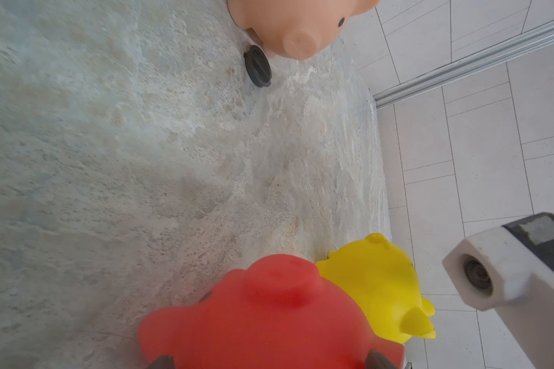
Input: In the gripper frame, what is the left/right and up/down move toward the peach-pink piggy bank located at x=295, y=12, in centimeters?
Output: 2.0 right, 13.5 up
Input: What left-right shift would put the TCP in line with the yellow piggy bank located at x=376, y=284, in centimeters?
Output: 10.9 right
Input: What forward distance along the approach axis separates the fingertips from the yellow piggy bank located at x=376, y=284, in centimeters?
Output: 13.8
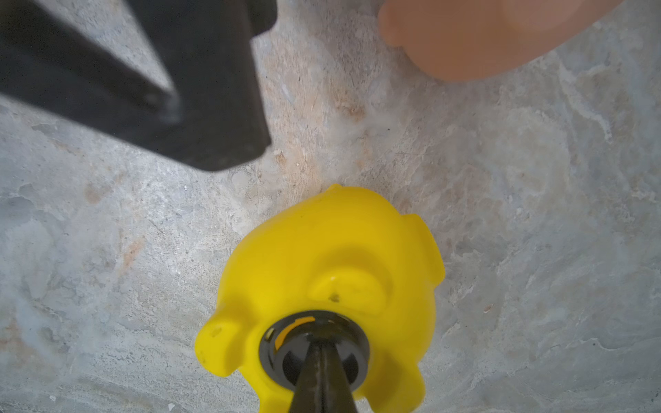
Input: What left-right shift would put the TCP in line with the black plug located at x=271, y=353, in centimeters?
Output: 1.9 left
